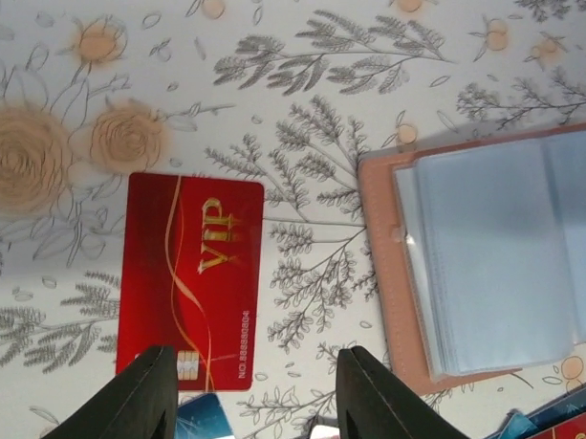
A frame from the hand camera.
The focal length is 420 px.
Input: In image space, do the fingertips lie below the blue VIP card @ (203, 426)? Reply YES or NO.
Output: NO.
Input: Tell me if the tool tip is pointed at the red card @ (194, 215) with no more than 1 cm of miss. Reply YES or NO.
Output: NO.
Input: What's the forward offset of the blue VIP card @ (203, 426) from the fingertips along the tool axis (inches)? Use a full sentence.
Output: The gripper's remaining advance to be level with the blue VIP card @ (203, 426) is 1.7 in.
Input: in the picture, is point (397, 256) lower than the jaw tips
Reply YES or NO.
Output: NO.
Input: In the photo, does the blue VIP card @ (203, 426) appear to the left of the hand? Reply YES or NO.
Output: YES.
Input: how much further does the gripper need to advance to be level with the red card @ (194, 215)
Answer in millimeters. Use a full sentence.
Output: Only counting the approach direction, the red card @ (194, 215) is forward of the fingertip plane by 78 mm.
